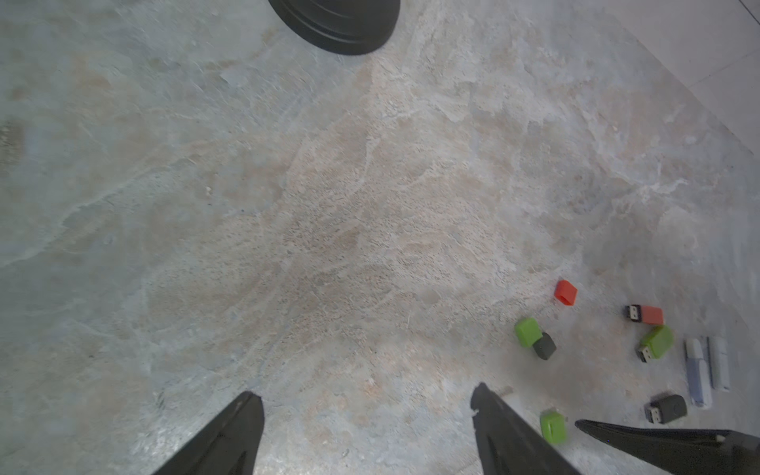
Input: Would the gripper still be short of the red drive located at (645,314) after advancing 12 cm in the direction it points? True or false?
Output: True
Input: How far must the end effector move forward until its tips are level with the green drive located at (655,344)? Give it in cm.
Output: 13.5 cm from the fingertips.
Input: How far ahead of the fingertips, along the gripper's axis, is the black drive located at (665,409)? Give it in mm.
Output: Approx. 102 mm.
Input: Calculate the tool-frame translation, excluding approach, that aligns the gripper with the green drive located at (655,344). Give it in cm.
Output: Move the gripper 28.8 cm right and 11.1 cm down.
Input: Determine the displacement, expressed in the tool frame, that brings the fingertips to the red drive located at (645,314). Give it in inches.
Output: The hand-frame displacement from the fingertips to the red drive located at (645,314) is 11.2 in right, 3.5 in down and 6.0 in forward.
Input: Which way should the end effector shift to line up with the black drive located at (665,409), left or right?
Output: Going by the photo, right.
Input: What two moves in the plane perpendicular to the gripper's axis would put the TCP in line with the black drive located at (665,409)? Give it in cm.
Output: Move 29.0 cm right and 15.8 cm down.
